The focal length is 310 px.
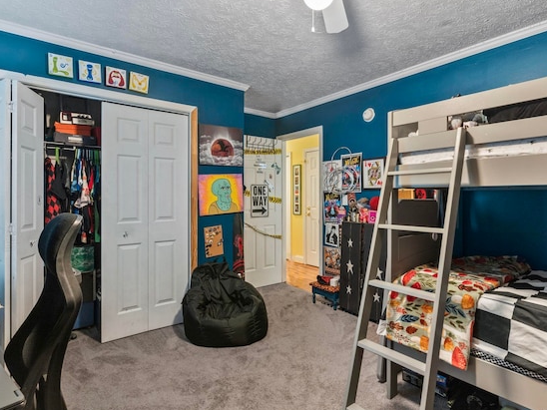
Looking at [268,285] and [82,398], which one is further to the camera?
[268,285]

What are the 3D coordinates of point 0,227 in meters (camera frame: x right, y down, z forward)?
(-1.85, 0.16, 2.09)

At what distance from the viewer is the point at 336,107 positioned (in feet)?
13.2

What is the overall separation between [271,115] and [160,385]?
3924 millimetres

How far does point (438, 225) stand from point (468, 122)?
97cm

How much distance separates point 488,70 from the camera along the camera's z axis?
8.83 feet

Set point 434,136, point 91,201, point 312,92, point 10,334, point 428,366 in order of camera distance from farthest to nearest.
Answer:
point 312,92 > point 91,201 > point 10,334 > point 434,136 > point 428,366

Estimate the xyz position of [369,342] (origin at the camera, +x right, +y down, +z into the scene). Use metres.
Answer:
(0.51, 0.73, 1.66)

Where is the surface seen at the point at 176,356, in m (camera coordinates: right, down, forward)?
(-0.76, 1.19, 2.43)

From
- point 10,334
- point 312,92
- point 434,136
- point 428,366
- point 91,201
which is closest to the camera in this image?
point 428,366

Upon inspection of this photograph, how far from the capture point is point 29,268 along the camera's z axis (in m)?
2.24

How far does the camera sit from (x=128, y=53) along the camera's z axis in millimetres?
2770

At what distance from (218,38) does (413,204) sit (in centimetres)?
197

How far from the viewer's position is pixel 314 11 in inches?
82.7

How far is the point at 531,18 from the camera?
7.55 ft

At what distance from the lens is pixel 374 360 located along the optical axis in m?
2.40

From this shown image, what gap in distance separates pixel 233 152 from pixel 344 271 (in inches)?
71.5

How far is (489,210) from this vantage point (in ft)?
8.96

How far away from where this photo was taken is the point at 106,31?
240 centimetres

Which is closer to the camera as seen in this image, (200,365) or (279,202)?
(200,365)

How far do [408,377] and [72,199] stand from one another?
313cm

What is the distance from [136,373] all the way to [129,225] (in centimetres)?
121

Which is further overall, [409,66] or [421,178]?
[409,66]
